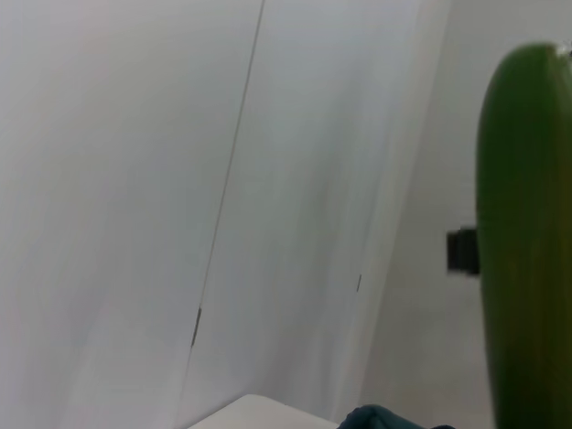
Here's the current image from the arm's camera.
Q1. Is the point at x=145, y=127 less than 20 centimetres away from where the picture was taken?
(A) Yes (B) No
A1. B

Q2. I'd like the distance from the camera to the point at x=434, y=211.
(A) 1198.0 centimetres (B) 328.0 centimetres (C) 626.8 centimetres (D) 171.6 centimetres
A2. D

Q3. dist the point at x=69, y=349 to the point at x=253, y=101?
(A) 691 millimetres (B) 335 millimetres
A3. B

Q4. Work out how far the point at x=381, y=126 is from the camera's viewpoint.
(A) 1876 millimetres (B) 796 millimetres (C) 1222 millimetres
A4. C

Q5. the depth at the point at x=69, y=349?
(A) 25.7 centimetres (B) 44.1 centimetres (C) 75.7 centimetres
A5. B

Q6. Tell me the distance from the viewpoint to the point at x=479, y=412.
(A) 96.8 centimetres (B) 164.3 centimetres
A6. B

